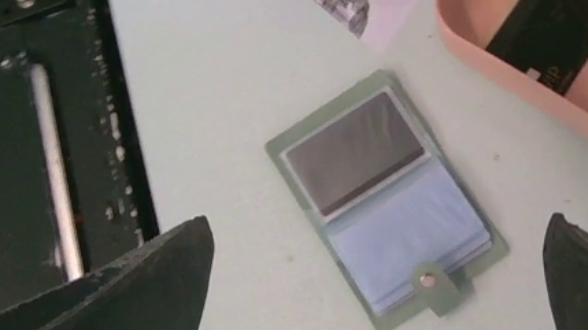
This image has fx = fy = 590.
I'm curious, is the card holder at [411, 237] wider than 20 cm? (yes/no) No.
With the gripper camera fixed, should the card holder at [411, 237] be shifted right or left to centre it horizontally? left
